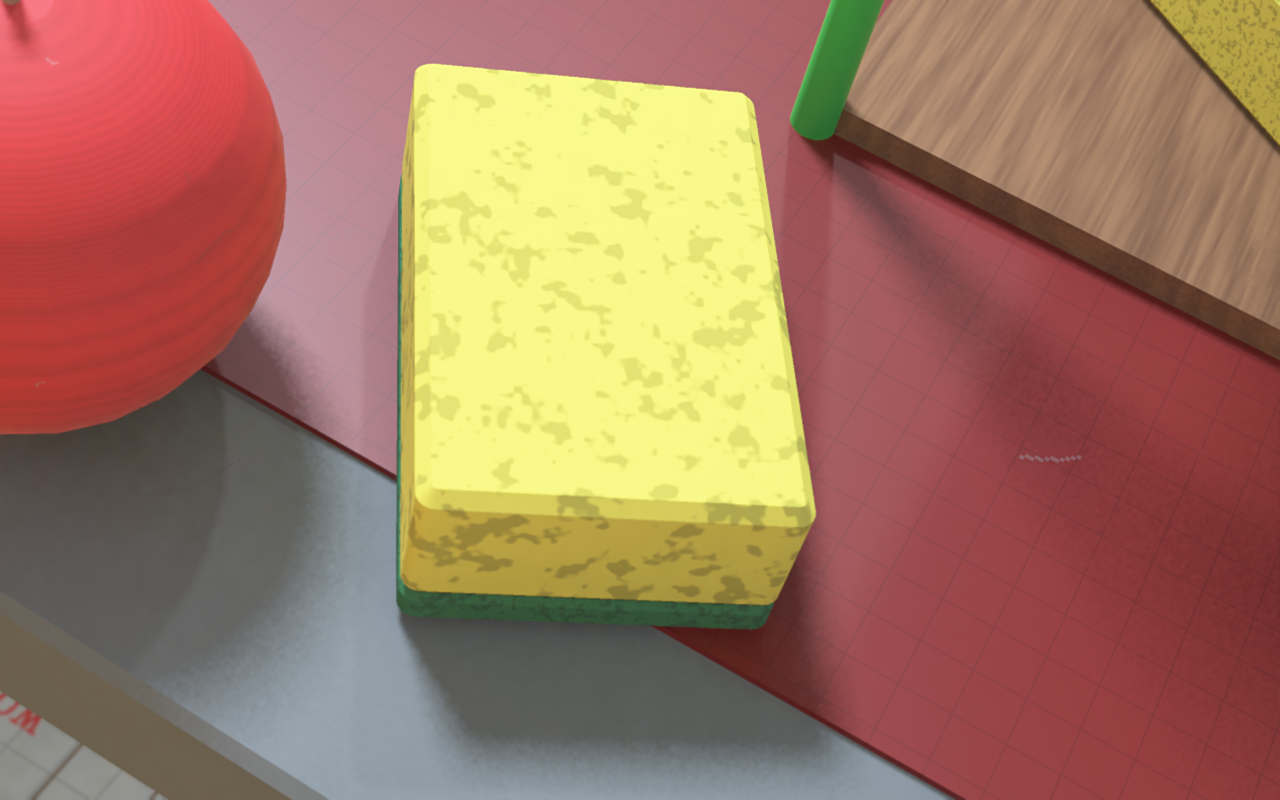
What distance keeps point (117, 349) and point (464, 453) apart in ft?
0.15

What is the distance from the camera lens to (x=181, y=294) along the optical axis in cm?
25.0

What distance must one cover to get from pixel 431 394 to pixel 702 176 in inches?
2.46

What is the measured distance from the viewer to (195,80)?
9.82 inches

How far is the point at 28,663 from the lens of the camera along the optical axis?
27.4 centimetres

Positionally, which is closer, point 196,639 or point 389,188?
point 196,639

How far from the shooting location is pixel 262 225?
262 millimetres

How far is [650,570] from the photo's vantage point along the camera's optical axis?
0.883ft

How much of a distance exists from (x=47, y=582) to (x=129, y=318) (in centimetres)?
4.6

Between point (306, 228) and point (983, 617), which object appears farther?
point (306, 228)

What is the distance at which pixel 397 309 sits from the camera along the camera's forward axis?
1.016 feet

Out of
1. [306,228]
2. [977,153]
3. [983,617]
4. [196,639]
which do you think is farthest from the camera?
[977,153]

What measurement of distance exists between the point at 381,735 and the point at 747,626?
5.6 cm

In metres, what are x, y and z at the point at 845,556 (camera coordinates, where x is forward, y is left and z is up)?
(0.297, -0.032, -0.024)

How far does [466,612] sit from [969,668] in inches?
3.01

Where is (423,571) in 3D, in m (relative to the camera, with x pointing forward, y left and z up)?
(0.265, 0.030, -0.024)

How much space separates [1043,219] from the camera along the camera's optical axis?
345mm

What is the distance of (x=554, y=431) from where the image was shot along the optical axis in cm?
26.2

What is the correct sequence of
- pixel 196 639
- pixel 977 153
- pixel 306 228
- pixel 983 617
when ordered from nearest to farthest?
pixel 196 639, pixel 983 617, pixel 306 228, pixel 977 153

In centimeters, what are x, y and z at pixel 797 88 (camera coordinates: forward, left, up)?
(36.1, -3.0, 5.9)

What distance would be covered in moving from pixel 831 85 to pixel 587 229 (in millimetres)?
77

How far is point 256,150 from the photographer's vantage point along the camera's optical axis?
0.26m
